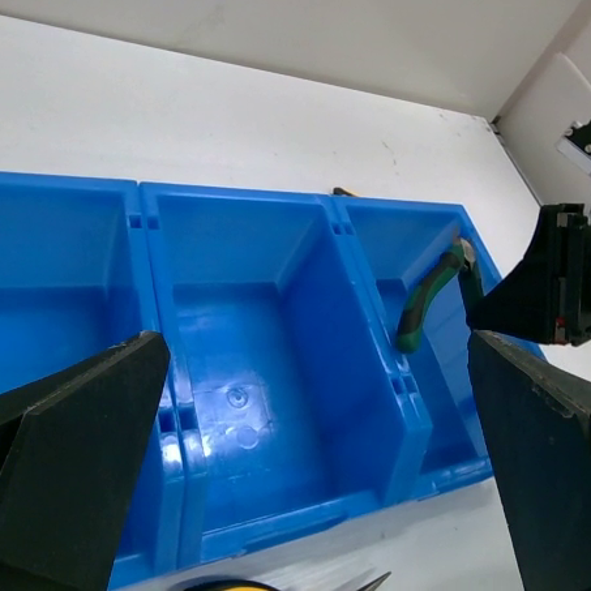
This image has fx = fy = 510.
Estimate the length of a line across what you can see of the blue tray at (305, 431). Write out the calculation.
Actual span ≈ 24.1 cm
Edge pixels: (274, 193), (308, 533)
Apparent span = √((308 - 274)² + (533 - 193)²) = 342 px
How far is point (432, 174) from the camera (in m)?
0.720
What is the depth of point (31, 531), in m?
0.086
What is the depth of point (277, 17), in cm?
63.8
